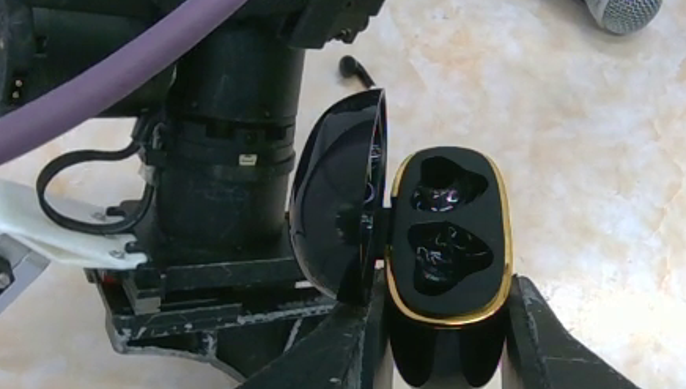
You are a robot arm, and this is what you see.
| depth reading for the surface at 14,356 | 41 cm. |
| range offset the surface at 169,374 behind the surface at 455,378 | 28 cm. |
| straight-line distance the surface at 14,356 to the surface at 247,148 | 23 cm. |
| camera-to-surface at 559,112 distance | 45 cm. |
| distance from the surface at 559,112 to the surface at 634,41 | 9 cm. |
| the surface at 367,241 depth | 12 cm. |
